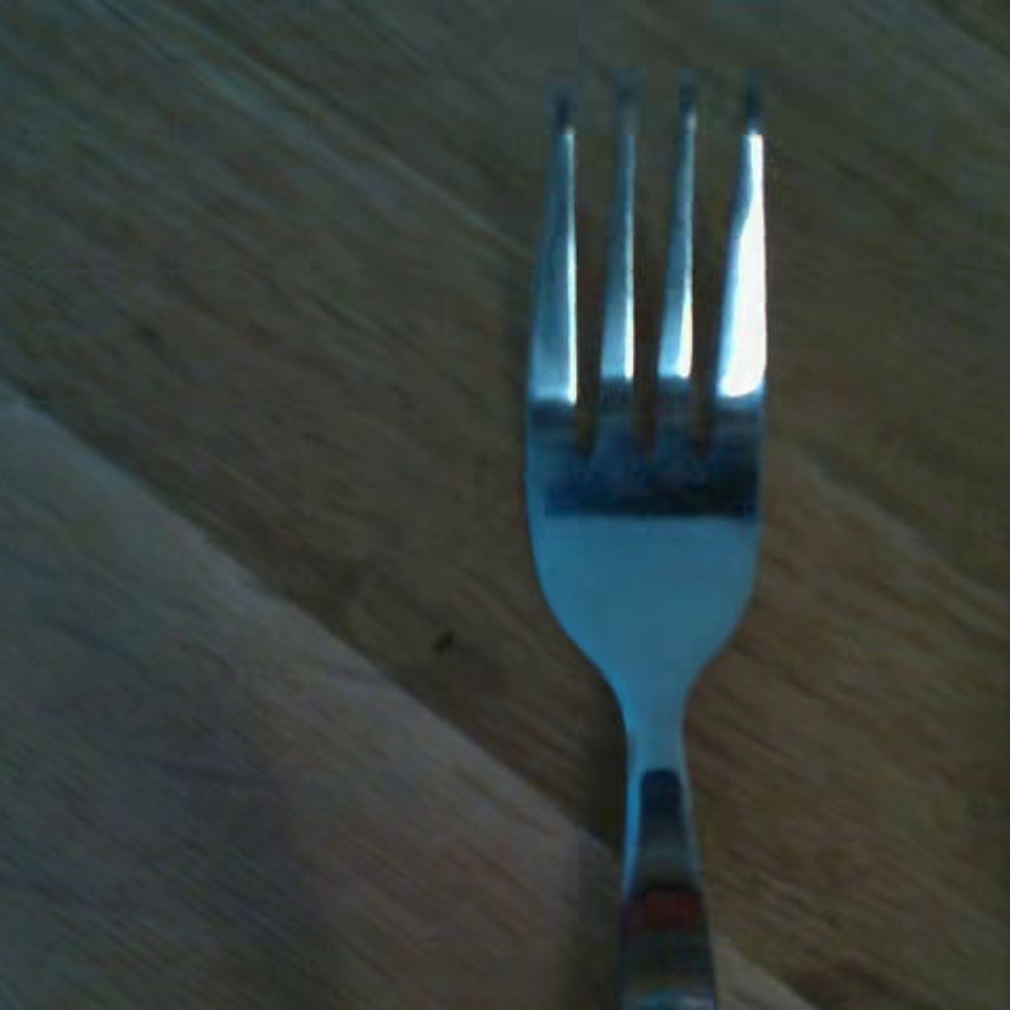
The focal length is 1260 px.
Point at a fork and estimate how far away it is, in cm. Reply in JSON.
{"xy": [642, 510], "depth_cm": 14.7}
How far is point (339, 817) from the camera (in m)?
0.148
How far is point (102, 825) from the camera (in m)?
0.149
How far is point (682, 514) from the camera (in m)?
0.146
